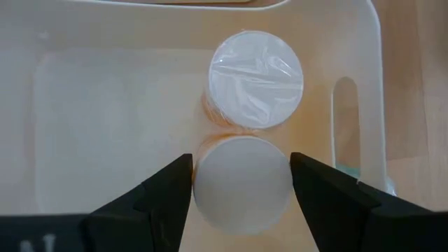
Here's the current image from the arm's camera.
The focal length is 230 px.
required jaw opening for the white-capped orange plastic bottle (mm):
42
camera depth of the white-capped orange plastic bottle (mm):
92
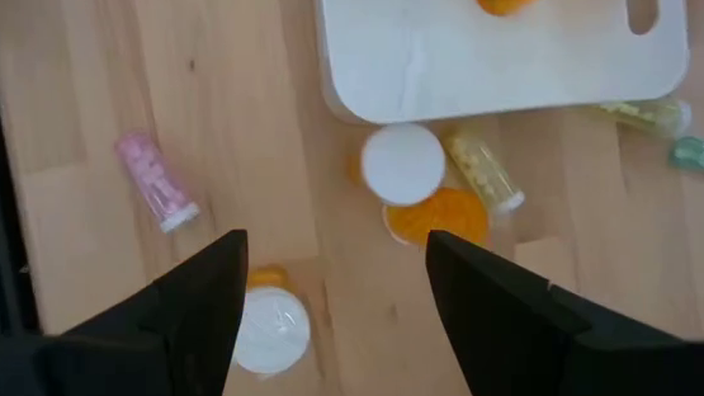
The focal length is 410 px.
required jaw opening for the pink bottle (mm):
21
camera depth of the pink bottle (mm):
256
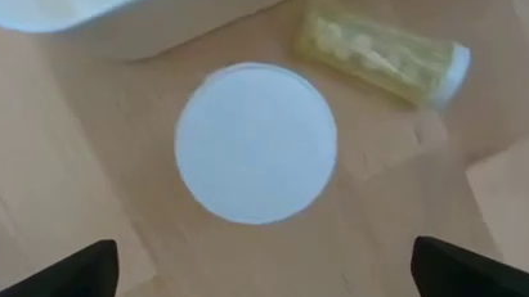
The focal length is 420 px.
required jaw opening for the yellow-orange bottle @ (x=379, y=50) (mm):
24
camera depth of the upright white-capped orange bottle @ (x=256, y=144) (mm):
115
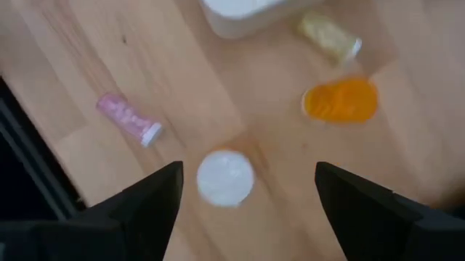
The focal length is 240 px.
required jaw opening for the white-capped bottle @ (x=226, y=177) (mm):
46
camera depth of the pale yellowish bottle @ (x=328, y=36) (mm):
240
